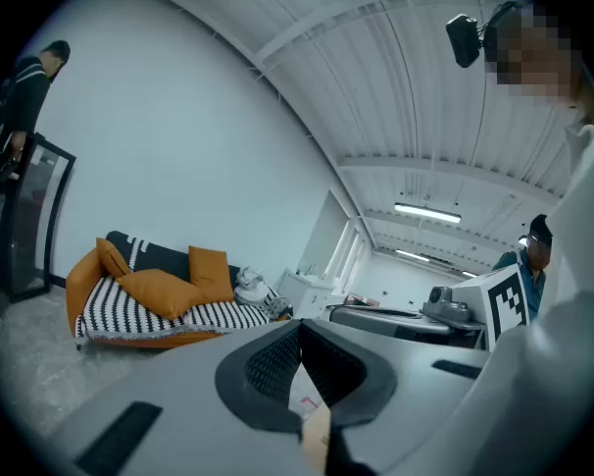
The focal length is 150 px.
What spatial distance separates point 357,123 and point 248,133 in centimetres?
138.7

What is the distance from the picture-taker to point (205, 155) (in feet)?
3.845

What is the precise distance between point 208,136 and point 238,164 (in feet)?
1.338

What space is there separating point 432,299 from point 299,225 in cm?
223.2

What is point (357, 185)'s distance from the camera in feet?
9.852

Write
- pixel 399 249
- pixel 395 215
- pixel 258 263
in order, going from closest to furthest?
pixel 258 263
pixel 395 215
pixel 399 249

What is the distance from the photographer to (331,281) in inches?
152.81

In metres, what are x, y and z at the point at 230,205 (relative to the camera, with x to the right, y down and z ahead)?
(-0.695, -0.344, 1.485)

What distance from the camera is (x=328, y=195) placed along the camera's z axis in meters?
2.943

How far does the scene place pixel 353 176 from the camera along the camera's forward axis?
9.115 ft

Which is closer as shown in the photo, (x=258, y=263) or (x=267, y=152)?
(x=267, y=152)

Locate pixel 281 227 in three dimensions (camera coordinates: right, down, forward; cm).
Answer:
(-21.3, -15.2, 207.8)

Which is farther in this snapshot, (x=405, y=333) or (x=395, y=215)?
(x=395, y=215)

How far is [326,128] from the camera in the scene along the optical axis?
1.937 meters

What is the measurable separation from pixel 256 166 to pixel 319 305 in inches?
92.81

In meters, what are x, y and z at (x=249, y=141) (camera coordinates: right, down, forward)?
(-0.519, -1.051, 1.438)

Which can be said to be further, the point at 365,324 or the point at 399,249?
the point at 399,249

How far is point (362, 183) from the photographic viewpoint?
2.858 m

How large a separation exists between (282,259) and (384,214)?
3011 millimetres

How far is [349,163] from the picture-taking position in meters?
2.268

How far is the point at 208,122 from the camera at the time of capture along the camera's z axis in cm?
108.6

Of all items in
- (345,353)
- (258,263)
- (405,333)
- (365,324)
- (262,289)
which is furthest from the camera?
(258,263)

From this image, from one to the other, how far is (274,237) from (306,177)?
3.399 feet
